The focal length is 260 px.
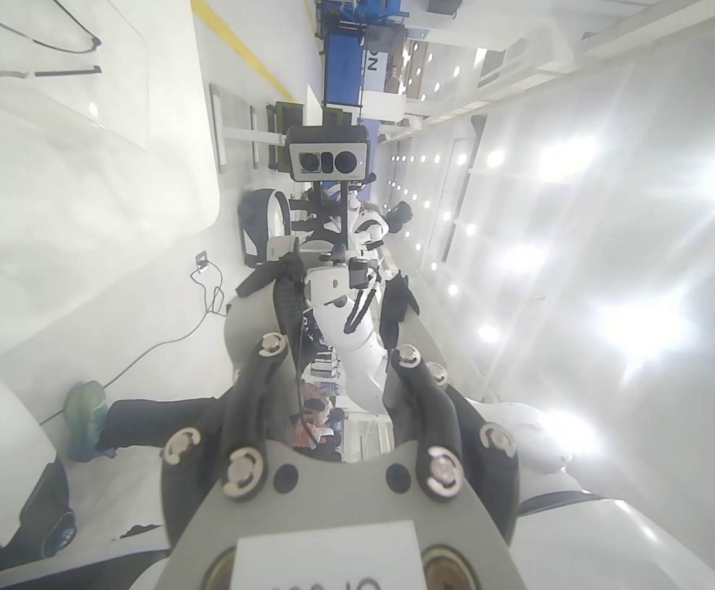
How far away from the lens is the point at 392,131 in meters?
6.358

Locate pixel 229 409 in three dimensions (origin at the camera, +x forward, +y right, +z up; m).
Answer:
(0.074, -0.037, -0.033)

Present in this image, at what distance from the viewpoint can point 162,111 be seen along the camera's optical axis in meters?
0.298

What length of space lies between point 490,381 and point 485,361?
0.382 metres

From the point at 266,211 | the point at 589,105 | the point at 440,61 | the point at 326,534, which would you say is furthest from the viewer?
the point at 440,61

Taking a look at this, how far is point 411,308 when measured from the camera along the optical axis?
0.386ft

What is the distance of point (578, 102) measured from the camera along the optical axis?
4.234m

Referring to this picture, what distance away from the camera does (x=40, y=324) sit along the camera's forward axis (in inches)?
7.34

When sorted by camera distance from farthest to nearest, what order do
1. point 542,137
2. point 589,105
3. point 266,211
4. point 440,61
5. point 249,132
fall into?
point 440,61, point 542,137, point 589,105, point 266,211, point 249,132

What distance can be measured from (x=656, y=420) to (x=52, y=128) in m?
5.239

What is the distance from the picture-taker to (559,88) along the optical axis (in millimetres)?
4435

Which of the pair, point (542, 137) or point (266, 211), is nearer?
point (266, 211)

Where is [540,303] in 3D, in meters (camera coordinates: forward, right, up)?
(4.537, 3.090, -0.148)

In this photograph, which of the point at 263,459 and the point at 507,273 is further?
the point at 507,273

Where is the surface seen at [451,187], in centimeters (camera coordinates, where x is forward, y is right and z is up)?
(635.2, 224.2, 258.8)

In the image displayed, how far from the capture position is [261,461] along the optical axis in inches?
2.43

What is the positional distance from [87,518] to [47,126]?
1479 millimetres

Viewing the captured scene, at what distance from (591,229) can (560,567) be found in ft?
16.669

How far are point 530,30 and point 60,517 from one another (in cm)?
698.6

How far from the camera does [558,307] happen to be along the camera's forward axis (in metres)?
4.294

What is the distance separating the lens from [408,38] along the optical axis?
15.583ft

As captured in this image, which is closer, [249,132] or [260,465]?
[260,465]

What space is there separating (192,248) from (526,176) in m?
5.565
